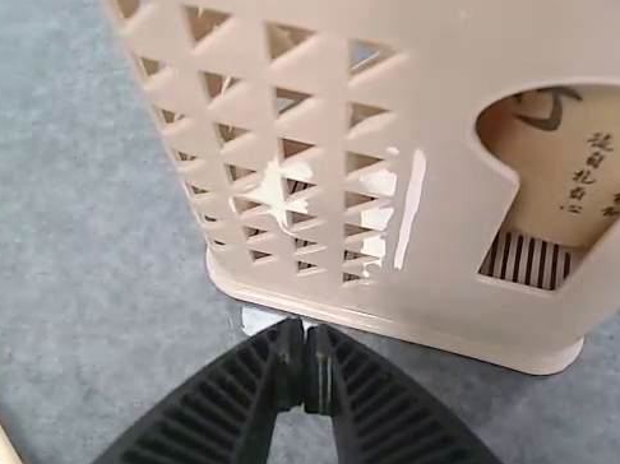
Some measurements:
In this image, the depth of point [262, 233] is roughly 0.18 m.
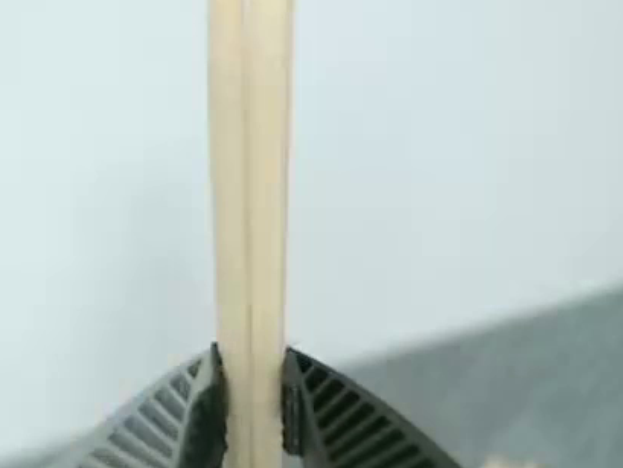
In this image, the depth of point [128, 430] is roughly 0.10 m.
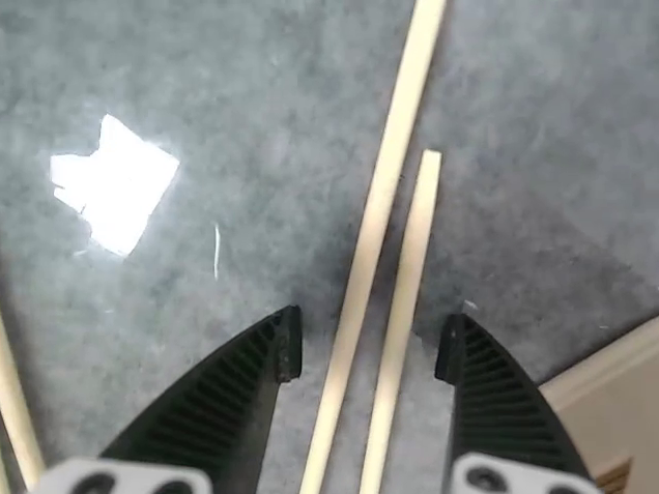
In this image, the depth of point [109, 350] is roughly 0.12 m.
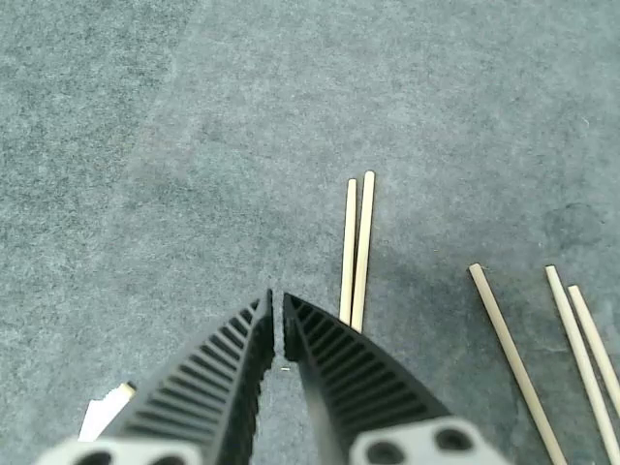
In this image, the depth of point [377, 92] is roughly 0.26 m.
